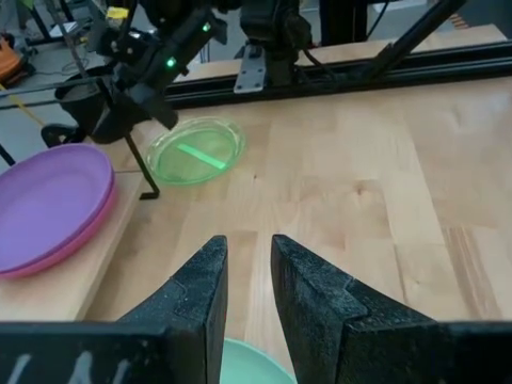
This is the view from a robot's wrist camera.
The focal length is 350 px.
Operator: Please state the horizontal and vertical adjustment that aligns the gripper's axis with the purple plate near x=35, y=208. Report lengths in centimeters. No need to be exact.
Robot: It's 23 centimeters to the left and 10 centimeters down.
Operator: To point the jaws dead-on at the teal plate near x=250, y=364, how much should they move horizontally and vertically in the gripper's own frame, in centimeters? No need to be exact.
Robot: 1 centimeter to the right, then 16 centimeters down.
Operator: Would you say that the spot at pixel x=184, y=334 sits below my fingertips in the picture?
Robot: Yes.
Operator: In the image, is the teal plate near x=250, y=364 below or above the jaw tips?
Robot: The teal plate near x=250, y=364 appears below the jaw tips in the image.
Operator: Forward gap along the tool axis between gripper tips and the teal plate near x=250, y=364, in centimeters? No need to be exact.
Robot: 12 centimeters.
